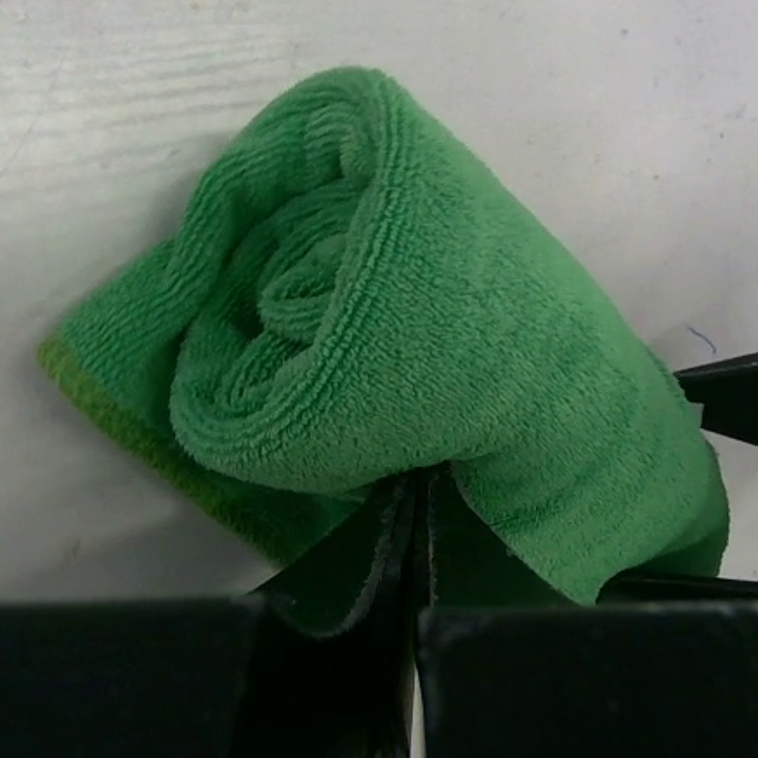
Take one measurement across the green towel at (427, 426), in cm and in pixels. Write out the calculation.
Physical size ≈ 12.3 cm
Edges: (192, 199), (599, 591)
Apparent size = √((599 − 192)² + (591 − 199)²) = 565 px
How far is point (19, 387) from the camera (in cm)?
12.0
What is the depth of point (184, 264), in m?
0.126
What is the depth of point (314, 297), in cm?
12.1
